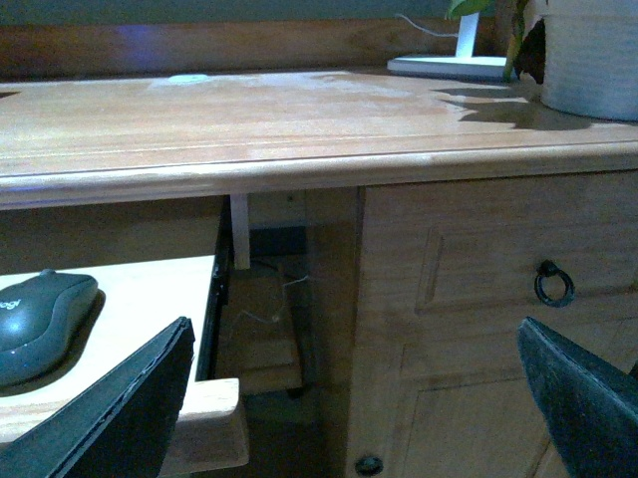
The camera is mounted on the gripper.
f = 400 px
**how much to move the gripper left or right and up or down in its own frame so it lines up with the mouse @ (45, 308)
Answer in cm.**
17 left, 8 down

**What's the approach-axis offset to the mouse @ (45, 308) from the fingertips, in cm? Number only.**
10

